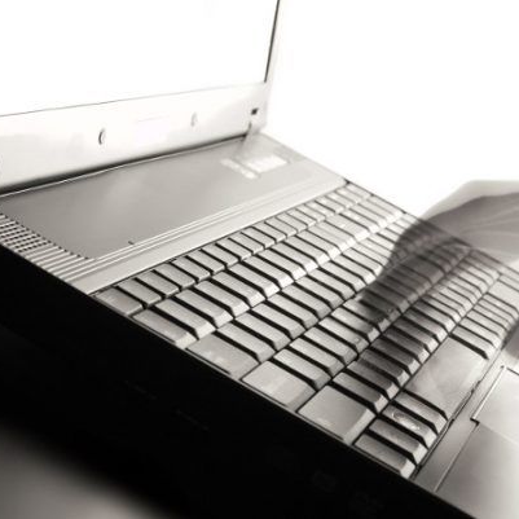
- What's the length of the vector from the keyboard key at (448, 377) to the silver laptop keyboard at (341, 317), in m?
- I'd say 0.046 m.
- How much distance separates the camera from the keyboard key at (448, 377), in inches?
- The keyboard key at (448, 377) sits about 18.5 in away.
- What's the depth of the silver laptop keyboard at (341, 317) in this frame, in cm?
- It's roughly 46.9 cm from the lens.
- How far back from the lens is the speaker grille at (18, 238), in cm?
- 43.2 cm from the camera.
